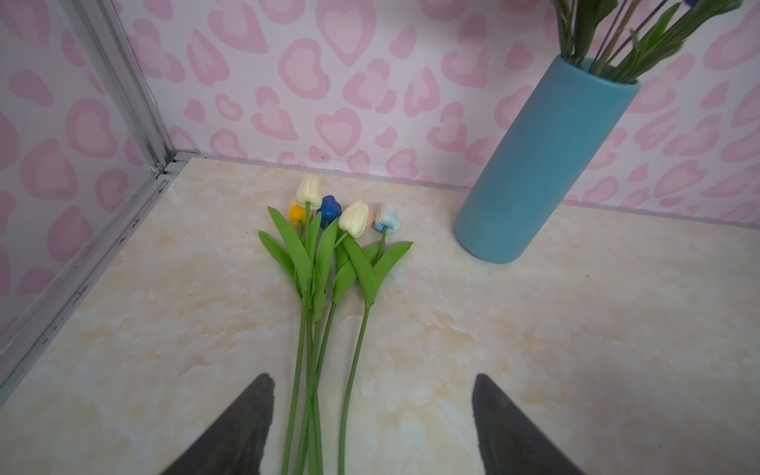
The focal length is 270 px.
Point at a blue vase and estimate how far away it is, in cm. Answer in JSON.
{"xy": [566, 121], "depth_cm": 23.6}
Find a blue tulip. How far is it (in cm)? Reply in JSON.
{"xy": [331, 208], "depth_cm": 34.1}
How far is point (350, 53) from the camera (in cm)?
35.2
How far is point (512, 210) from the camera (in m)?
0.304
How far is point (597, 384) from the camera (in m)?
0.283
